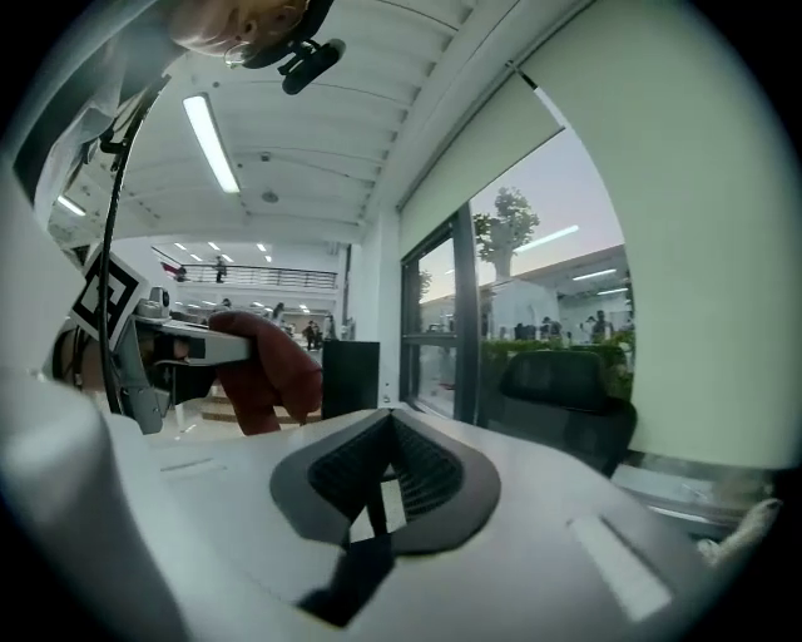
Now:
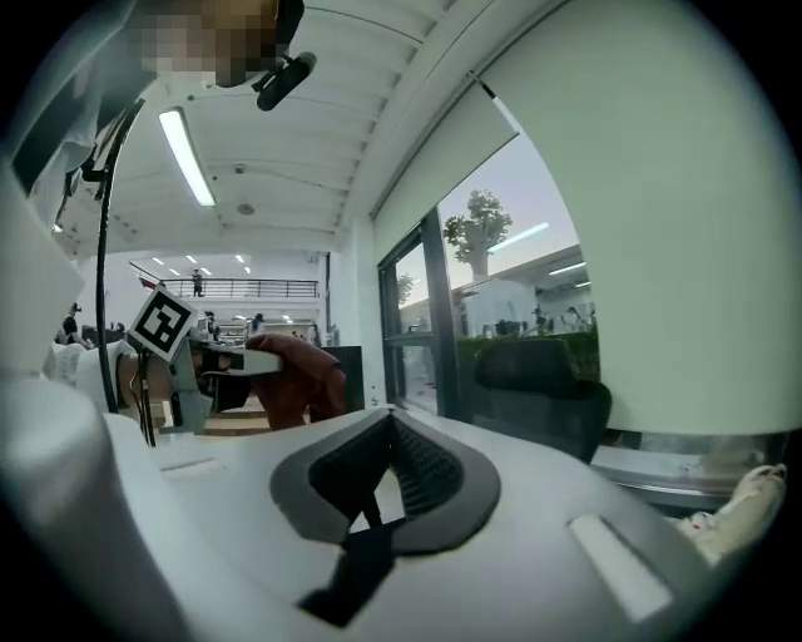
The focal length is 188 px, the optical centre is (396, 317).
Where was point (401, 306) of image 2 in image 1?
[420, 303]
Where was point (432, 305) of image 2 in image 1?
[458, 304]
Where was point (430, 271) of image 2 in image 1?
[458, 268]
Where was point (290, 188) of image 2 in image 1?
[314, 177]
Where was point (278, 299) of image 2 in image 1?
[297, 288]
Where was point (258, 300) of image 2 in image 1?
[277, 288]
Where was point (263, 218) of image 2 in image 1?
[287, 207]
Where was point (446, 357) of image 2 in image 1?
[468, 360]
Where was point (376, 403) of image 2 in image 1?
[388, 401]
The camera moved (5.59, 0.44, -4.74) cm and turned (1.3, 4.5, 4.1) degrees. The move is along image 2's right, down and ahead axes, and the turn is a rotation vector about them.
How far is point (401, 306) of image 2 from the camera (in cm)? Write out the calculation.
Match in image 1: (420, 303)
Lens distortion: small
Without the rotation = (420, 303) rotated by (-1.3, -4.5, -4.1) degrees = (404, 306)
Shift in x = 404 - 401 = 3 px, too small to triangulate
Estimated depth ≈ 182.8 cm
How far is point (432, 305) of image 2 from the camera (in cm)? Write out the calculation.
Match in image 1: (458, 304)
Lens distortion: small
Without the rotation = (458, 304) rotated by (-1.3, -4.5, -4.1) degrees = (441, 305)
Shift in x = 441 - 432 = 9 px, too small to triangulate
Estimated depth ≈ 126.6 cm
